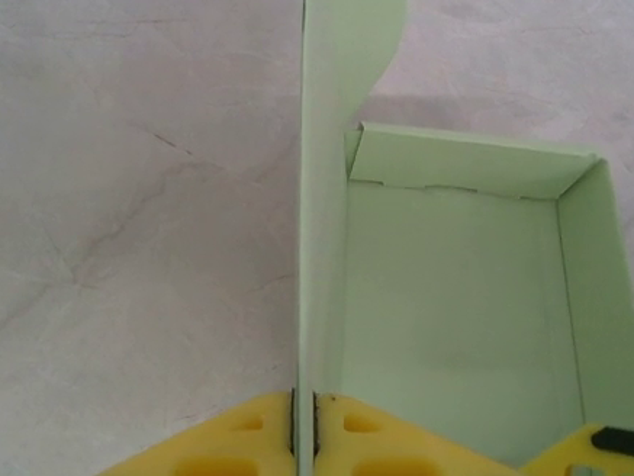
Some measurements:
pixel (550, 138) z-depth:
12.7 in
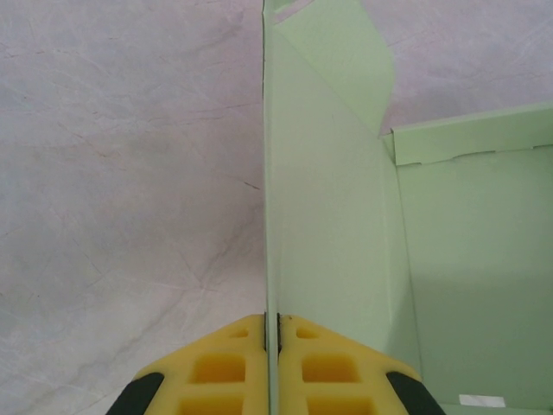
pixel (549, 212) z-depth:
7.6 in
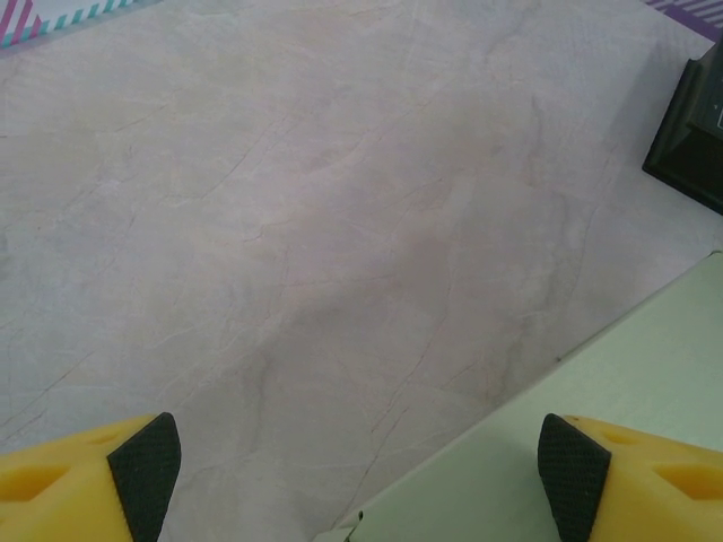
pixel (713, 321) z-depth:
5.0 in
